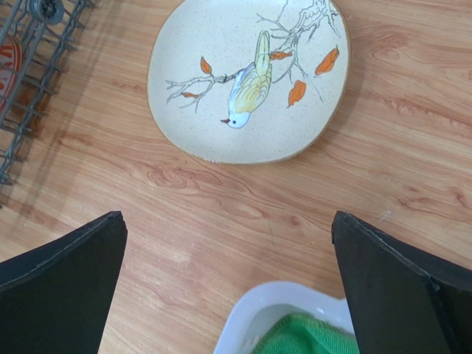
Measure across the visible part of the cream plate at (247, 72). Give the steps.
Real span ≈ 19.6 cm
Edge pixels: (148, 73), (347, 73)
Span in pixels = 347 − 148 = 199 px
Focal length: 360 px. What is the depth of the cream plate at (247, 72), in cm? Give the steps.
Depth = focal length × real span / span in pixels = 360 × 19.6 / 199 = 35.5 cm
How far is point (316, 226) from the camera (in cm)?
32.9
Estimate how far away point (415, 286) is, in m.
0.082
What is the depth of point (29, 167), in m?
0.418
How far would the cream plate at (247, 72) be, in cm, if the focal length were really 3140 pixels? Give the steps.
Depth = focal length × real span / span in pixels = 3140 × 19.6 / 199 = 309.3 cm
